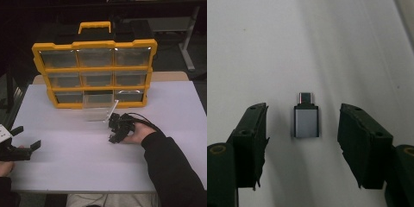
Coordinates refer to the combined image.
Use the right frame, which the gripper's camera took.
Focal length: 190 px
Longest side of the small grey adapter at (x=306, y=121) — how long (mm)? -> 27 millimetres.
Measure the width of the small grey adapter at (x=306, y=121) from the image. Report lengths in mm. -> 14 millimetres.
